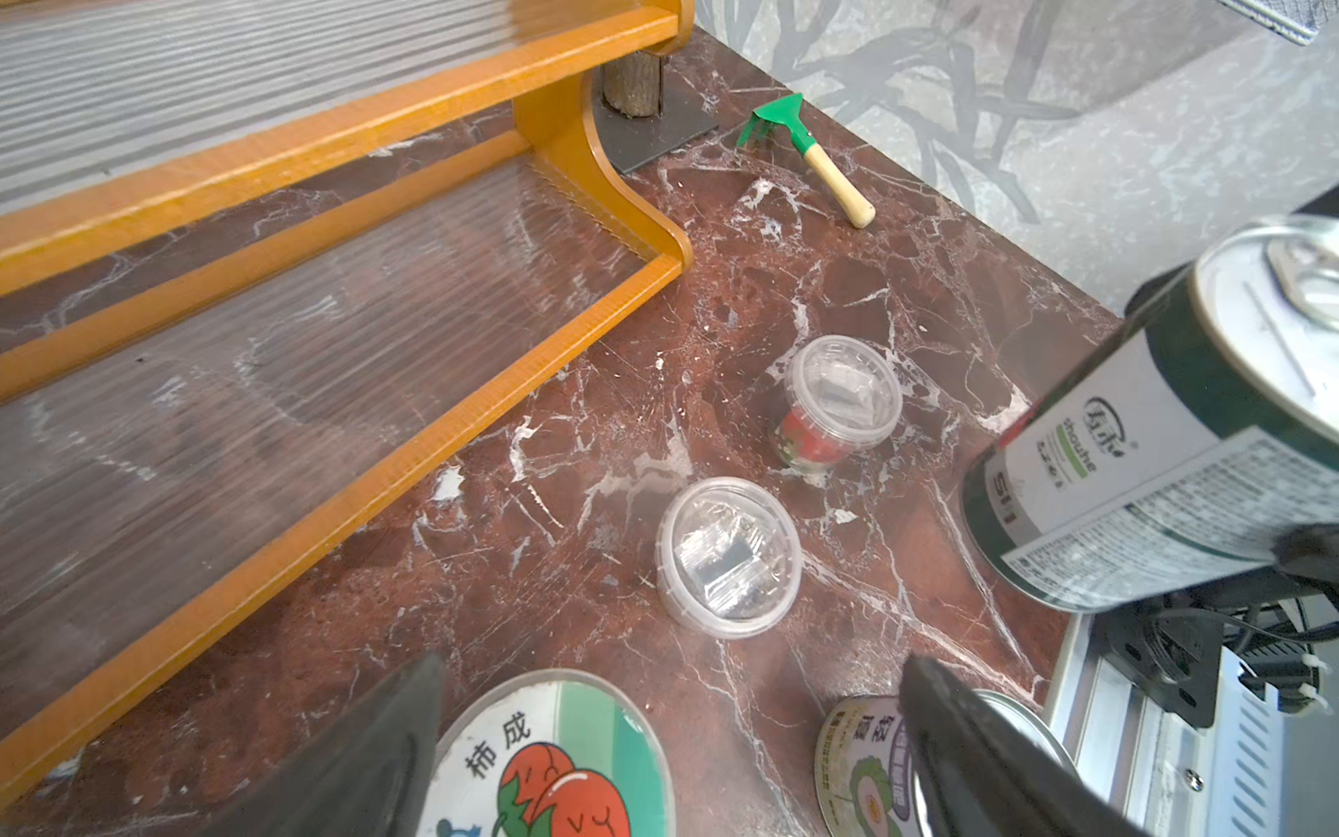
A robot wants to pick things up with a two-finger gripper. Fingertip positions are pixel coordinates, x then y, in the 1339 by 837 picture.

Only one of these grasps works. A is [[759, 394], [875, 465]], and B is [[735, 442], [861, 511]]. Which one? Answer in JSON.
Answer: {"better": "A", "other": "misses"}

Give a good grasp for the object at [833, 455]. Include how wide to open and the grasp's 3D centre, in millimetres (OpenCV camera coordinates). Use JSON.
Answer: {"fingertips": [[770, 365], [879, 465]], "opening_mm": 90, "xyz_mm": [101, -1, 304]}

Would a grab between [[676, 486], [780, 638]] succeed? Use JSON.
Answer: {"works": true}

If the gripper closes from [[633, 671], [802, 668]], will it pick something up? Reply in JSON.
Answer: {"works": false, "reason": "slips"}

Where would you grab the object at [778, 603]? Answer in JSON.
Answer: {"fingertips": [[659, 497], [772, 647]]}

